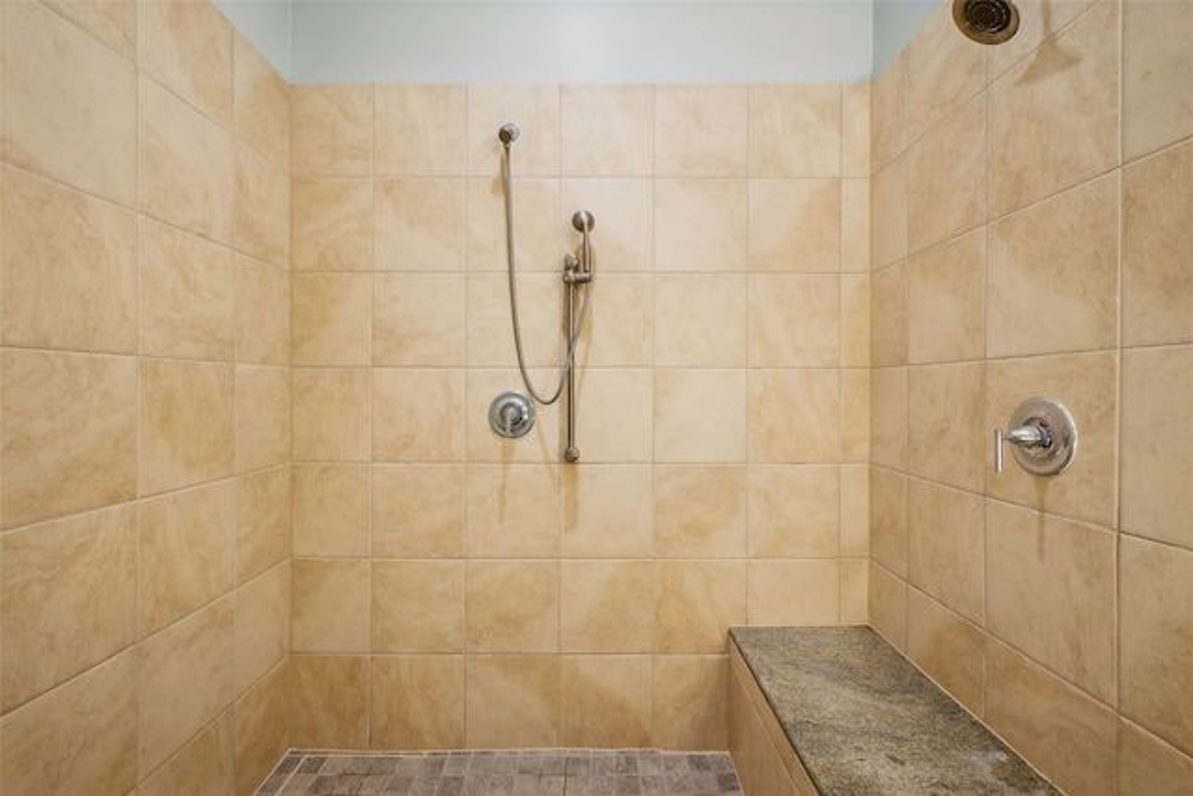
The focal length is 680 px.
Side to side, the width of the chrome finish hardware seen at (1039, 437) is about 0.16 m.
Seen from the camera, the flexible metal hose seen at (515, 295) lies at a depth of 2.09 m.
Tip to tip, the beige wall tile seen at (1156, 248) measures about 0.33 m.
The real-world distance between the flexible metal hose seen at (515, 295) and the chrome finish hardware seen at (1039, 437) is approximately 1.41 m.
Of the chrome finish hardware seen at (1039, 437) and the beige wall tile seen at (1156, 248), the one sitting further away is the chrome finish hardware.
